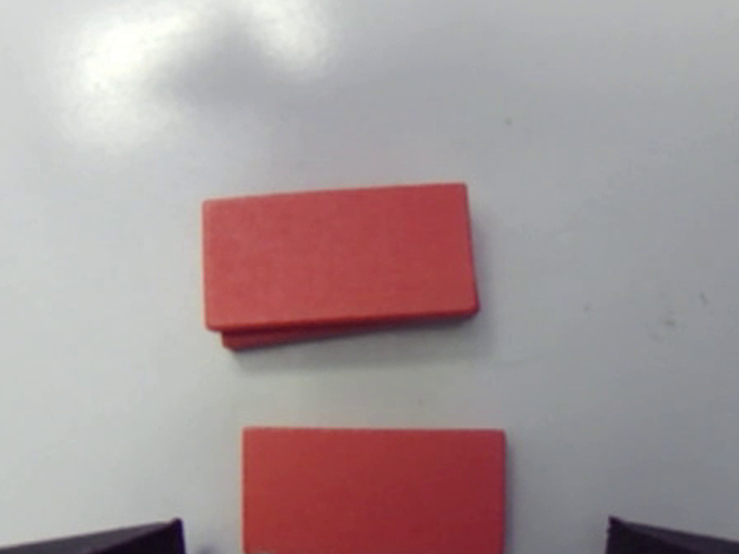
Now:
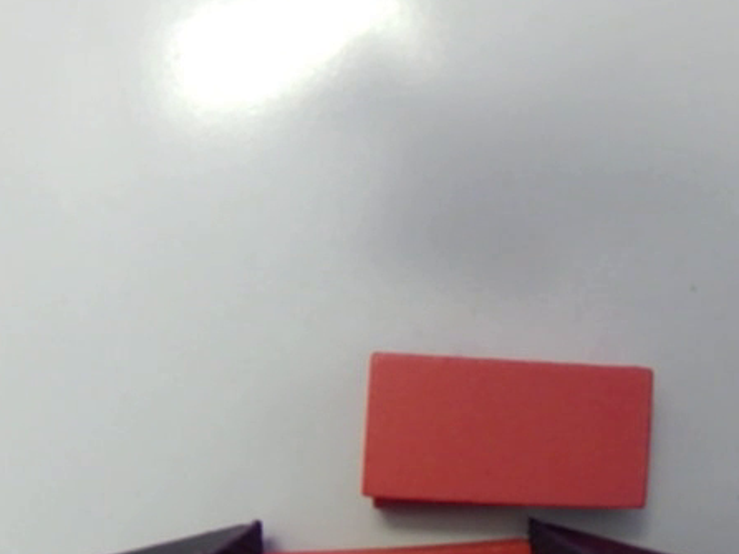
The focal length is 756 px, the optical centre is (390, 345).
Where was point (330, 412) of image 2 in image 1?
[178, 271]
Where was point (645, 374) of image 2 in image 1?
[458, 189]
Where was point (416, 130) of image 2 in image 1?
[238, 19]
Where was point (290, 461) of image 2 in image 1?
[147, 322]
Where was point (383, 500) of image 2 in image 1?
[229, 333]
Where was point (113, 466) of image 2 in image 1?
out of view
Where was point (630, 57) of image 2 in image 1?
out of view
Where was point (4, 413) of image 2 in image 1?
out of view
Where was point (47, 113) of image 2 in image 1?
out of view
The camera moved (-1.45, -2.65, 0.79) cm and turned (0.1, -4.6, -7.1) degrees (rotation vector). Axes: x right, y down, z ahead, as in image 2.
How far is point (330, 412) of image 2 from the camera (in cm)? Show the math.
Match in image 1: (178, 271)
Lens distortion: small
Corrected for the turn = (178, 271) rotated by (-0.1, 4.6, 7.1) degrees = (252, 252)
Shift in y = 252 - 412 = -160 px
Pixels from centre = 252 - 345 = -93 px
Depth = (focal length · move down - pixels from centre · move ahead) / shift = (756 · (-2.65) - (-93) · 0.79) / (-160) = (-2003.4 - (-73.47)) / (-160) = -1929.93 / (-160) = 12.1 cm
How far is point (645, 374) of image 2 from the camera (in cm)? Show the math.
Match in image 1: (458, 189)
Lens distortion: too large to triangulate
Depth ≈ 10.7 cm
